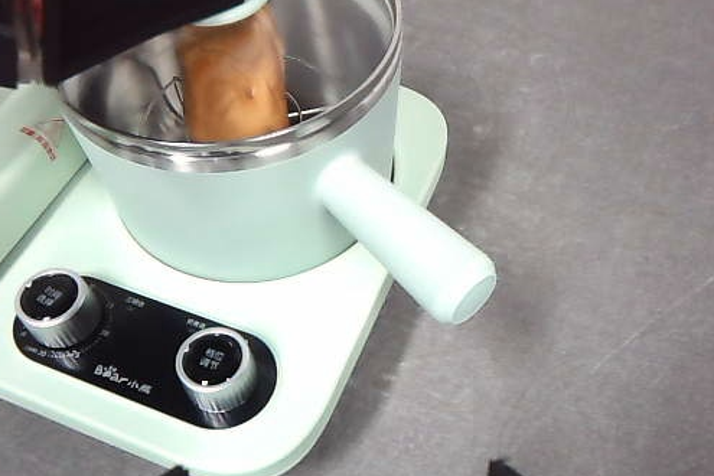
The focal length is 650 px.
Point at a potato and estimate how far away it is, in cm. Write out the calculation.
Location: (232, 75)
Opposite edges: (183, 81), (283, 69)
Apparent size = sqrt((283 - 183)^2 + (81 - 69)^2) = 101 px
Physical size: about 4.5 cm
Depth = focal length * physical size / apparent size = 650 * 4.5 / 101 = 29.0 cm
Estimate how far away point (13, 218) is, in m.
0.332
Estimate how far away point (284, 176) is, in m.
0.267
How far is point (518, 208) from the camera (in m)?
0.418
